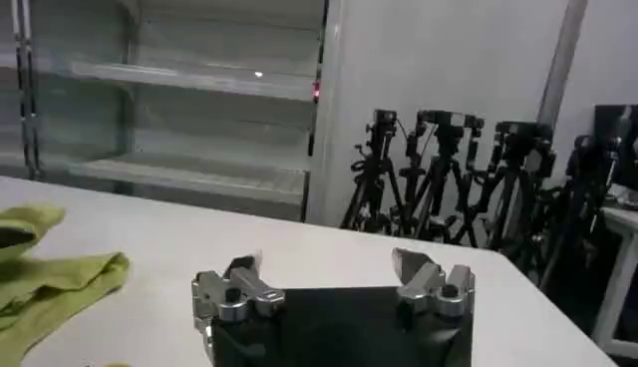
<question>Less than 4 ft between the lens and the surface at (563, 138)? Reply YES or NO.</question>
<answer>NO</answer>
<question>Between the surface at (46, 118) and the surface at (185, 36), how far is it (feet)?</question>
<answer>2.2 ft</answer>
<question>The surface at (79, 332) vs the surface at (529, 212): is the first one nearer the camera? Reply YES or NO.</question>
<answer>YES</answer>
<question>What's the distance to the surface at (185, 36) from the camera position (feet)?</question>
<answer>4.9 ft</answer>
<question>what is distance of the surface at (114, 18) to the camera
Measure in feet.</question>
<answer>4.6 ft</answer>
